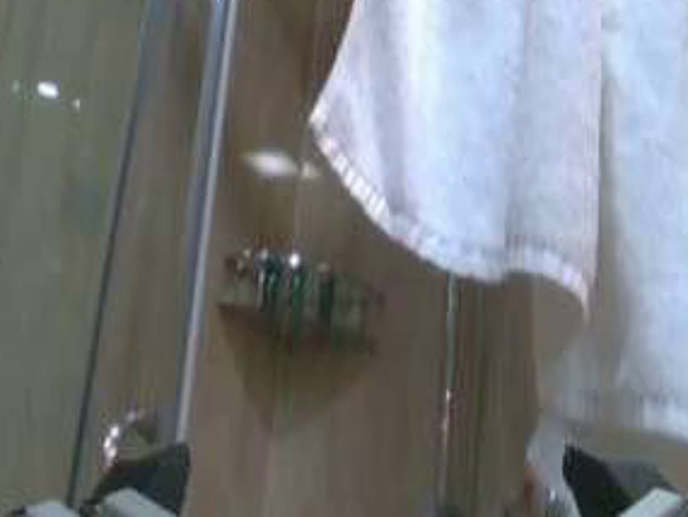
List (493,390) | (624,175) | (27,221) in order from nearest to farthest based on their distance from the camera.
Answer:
(624,175), (27,221), (493,390)

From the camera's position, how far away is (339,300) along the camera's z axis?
1.616 meters

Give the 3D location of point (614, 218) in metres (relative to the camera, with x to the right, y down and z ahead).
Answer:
(0.181, -0.021, 0.524)

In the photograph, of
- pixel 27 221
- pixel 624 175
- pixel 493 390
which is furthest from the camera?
pixel 493 390

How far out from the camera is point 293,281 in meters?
1.575

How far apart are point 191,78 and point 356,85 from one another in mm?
191

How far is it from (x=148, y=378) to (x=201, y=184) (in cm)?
13.4

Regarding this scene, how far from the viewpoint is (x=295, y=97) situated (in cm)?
166.2

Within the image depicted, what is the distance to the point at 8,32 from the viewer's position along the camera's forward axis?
3.249ft

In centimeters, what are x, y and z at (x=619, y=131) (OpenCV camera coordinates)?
(19.0, -6.6, 53.9)

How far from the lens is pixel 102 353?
0.666m

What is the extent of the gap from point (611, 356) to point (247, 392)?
1116 mm

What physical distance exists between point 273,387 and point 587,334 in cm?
115.0

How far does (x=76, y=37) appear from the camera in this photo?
1.075 m

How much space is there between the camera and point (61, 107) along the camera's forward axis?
102.6cm

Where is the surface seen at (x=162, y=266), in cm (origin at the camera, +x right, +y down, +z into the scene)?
(-15.7, 0.5, 68.3)

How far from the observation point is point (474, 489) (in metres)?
1.406

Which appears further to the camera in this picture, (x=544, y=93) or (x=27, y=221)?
(x=27, y=221)

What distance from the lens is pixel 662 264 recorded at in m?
0.500

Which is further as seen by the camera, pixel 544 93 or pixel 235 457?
pixel 235 457

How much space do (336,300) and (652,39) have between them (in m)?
1.100

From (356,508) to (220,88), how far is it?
3.103 feet
